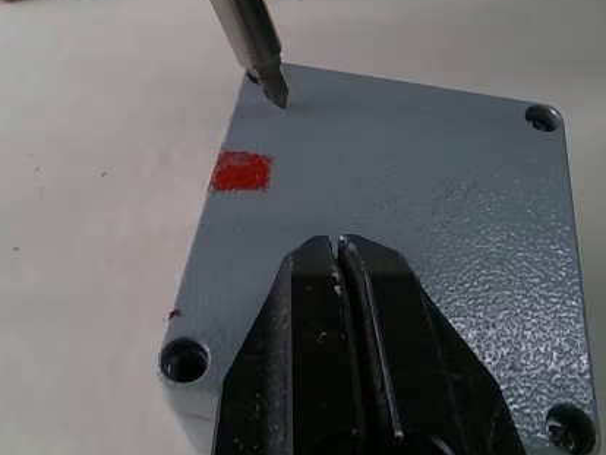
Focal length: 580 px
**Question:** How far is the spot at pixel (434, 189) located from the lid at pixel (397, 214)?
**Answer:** 1.0 centimeters

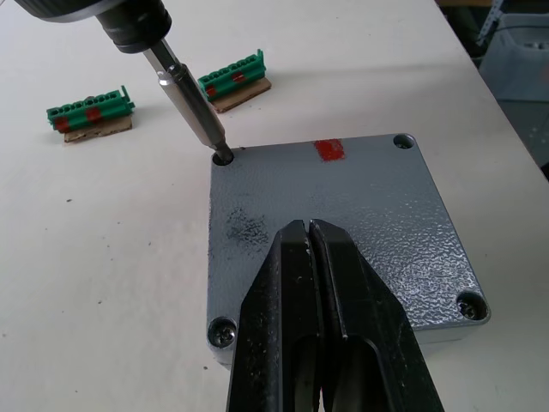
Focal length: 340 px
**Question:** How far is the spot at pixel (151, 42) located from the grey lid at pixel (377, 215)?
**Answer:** 8.0 centimeters

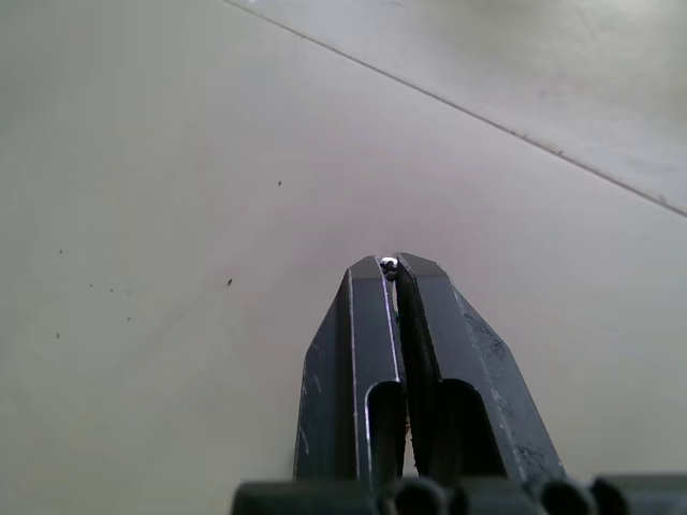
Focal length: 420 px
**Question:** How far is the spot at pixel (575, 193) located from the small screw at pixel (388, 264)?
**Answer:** 10.1 centimeters

